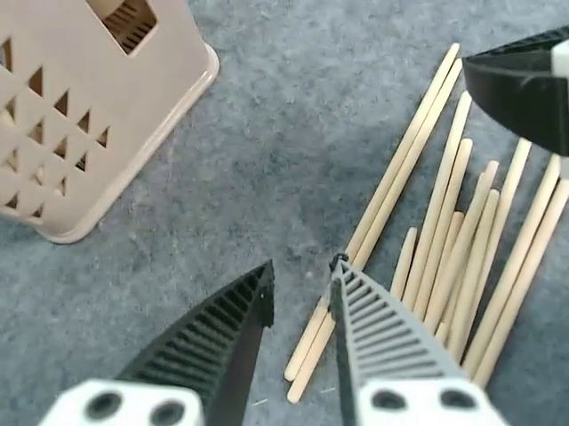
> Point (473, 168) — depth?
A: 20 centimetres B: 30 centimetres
A
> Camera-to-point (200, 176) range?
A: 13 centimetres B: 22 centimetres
B
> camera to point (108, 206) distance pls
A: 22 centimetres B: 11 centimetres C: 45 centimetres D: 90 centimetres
A
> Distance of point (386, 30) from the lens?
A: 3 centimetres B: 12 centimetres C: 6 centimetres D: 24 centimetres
D
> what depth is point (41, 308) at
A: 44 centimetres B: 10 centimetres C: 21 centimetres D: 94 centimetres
C
